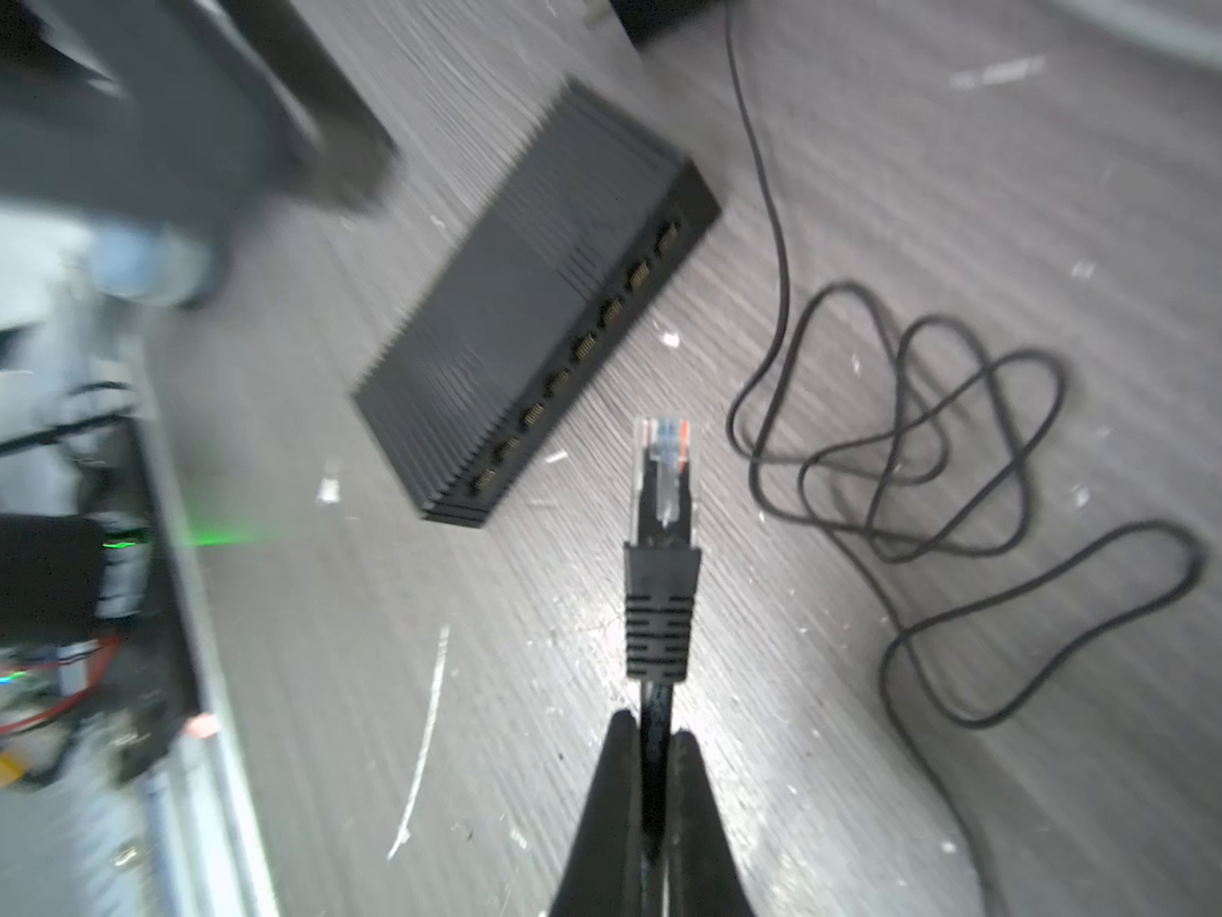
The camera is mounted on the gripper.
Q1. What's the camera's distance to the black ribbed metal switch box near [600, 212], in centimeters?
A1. 16.3 centimeters.

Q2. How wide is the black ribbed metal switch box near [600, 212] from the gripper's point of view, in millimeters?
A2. 67 millimeters.

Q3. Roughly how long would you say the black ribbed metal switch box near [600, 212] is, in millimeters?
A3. 137 millimeters.

